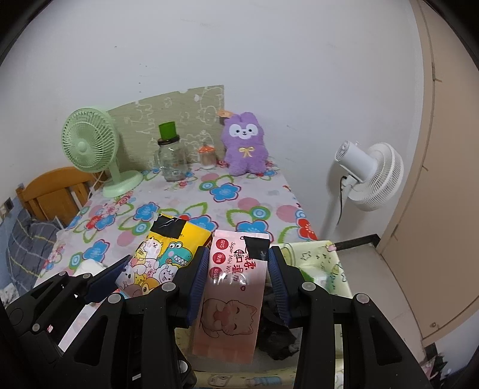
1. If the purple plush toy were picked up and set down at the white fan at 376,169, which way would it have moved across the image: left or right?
Right
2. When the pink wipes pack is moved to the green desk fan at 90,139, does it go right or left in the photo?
Left
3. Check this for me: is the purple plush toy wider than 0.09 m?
Yep
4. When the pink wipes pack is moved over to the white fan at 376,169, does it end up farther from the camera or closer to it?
Farther
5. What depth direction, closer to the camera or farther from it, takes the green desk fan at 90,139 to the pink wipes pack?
Closer
